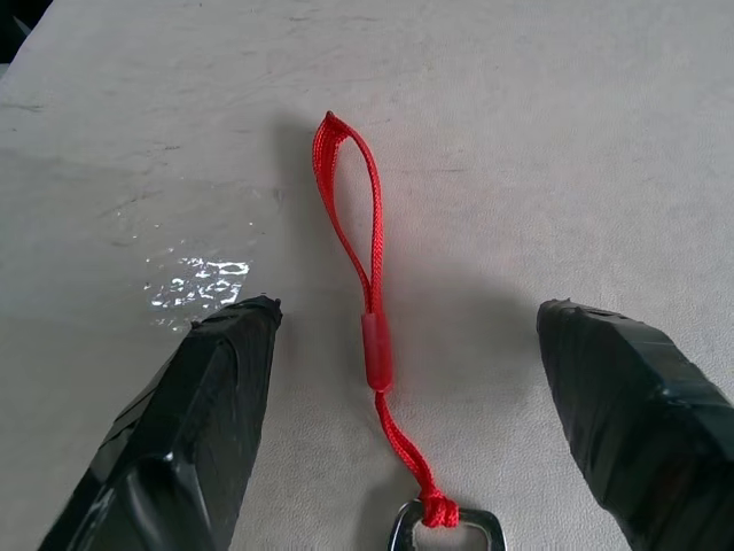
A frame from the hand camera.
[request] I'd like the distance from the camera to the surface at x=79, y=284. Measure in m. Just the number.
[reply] 0.110
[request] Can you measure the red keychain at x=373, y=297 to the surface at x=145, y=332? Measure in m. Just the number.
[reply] 0.054
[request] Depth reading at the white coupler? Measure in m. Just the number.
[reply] not found
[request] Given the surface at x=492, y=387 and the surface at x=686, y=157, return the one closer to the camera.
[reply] surface at x=492, y=387
